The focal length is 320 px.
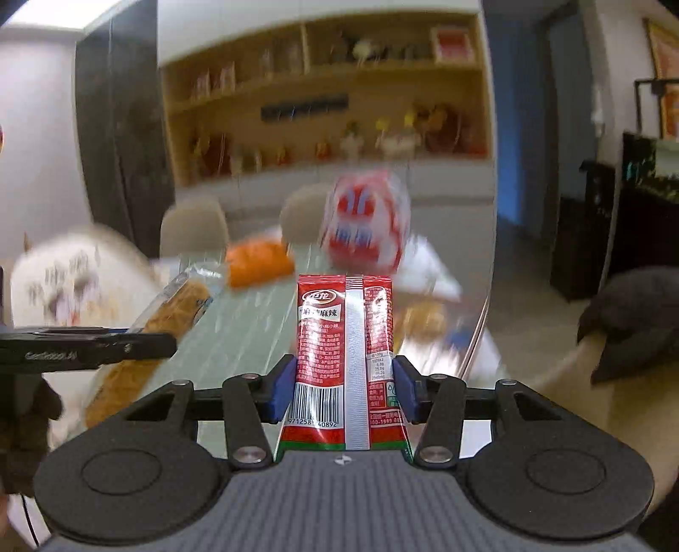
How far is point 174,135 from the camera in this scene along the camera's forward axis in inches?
56.46

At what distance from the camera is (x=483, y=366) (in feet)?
1.255

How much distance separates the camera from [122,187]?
1559 mm

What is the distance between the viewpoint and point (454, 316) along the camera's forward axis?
410mm

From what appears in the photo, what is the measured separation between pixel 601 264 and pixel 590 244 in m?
0.209

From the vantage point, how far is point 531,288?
2126mm

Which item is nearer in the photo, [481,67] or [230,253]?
[230,253]

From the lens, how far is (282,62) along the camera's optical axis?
4.411 feet

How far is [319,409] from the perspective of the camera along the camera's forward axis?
0.117 metres

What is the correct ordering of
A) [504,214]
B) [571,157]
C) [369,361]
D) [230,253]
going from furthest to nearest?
[504,214] > [571,157] > [230,253] > [369,361]

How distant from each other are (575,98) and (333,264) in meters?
2.533

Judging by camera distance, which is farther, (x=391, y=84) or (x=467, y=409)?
(x=391, y=84)

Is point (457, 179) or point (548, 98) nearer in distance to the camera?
point (457, 179)

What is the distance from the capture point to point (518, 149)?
2654 millimetres

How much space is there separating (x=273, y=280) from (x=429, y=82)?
141.2 centimetres

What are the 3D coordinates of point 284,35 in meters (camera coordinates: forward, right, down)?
(1.228, -0.307, -1.319)

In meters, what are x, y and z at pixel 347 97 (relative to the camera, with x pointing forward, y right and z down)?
(1.463, 0.022, -1.020)

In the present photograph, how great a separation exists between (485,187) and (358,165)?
613mm

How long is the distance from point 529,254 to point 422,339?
2.893 m

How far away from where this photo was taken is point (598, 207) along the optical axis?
1601 millimetres

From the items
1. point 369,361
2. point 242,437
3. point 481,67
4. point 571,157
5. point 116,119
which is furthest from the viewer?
point 571,157

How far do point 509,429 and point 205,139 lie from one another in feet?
6.510

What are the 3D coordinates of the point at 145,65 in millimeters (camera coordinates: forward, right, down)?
(1261, -1197, -1354)
